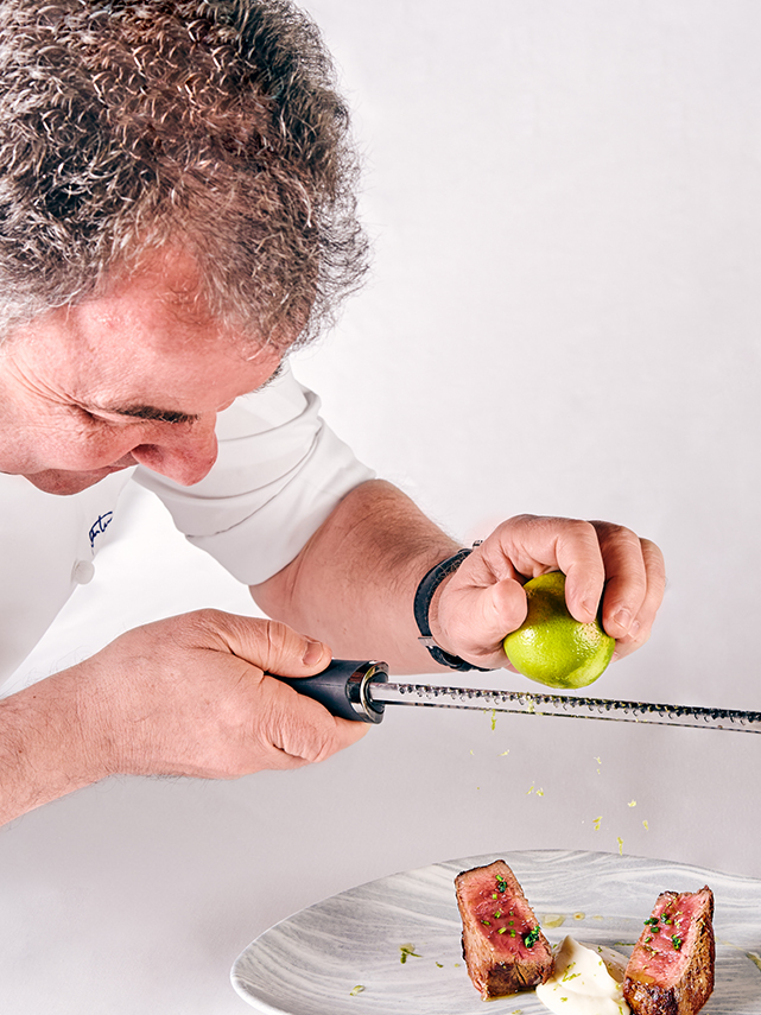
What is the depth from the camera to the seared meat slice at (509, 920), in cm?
101.2
